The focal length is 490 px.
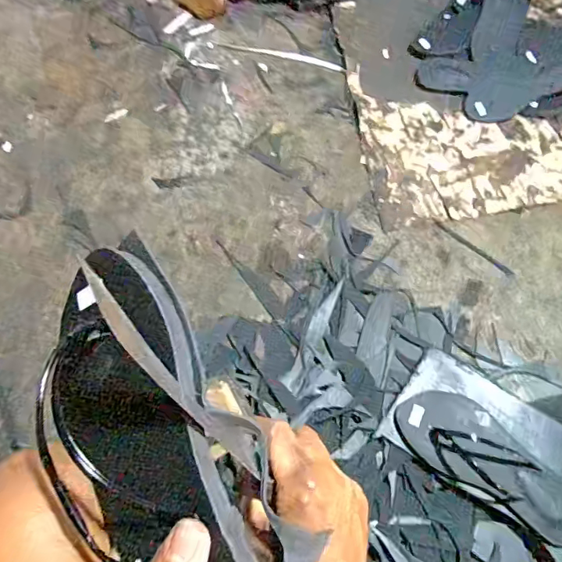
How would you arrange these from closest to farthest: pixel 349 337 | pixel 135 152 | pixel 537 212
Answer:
pixel 349 337 → pixel 537 212 → pixel 135 152

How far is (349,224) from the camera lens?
80.6cm

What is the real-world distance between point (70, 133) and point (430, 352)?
29.64 inches

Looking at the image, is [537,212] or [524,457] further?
[537,212]

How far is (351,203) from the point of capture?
0.82 meters

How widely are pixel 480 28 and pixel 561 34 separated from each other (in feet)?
0.62

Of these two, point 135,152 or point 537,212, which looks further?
point 135,152

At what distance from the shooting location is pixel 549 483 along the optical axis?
1.836ft

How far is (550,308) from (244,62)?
0.76 metres

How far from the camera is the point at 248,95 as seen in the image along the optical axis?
3.175 feet

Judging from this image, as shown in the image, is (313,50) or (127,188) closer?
(127,188)

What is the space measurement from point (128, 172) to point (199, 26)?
1.355 ft

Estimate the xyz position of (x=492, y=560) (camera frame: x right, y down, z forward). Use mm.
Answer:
(255, 337, 559)

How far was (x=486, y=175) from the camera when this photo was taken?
831 millimetres

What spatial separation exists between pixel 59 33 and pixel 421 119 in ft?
2.54

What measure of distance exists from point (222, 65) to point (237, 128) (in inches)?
6.85

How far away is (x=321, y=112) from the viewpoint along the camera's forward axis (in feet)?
3.07

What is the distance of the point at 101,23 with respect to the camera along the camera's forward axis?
3.587 feet

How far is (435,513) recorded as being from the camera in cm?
57.9

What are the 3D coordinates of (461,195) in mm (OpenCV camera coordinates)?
(318, -150, 813)

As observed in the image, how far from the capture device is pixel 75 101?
39.16 inches

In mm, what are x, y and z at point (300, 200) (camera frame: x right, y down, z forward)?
(39, -140, 839)

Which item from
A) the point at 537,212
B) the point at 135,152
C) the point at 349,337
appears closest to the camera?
the point at 349,337
